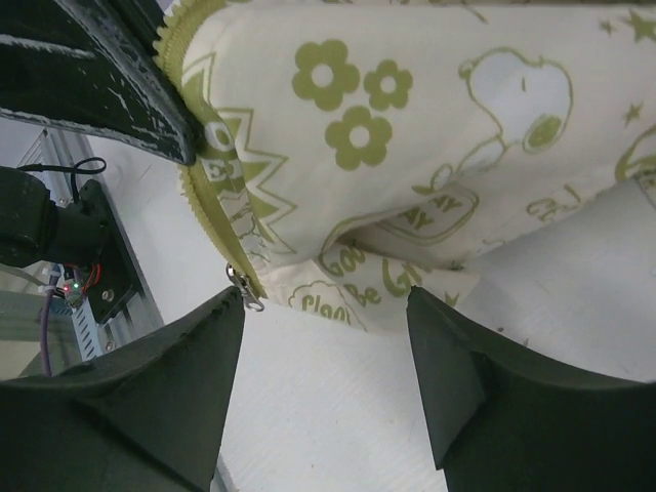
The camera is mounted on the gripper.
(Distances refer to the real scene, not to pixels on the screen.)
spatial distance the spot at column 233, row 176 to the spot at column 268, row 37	4.1 cm.
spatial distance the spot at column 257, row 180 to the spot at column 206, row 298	28.3 cm.
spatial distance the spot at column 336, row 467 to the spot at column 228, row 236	20.6 cm.
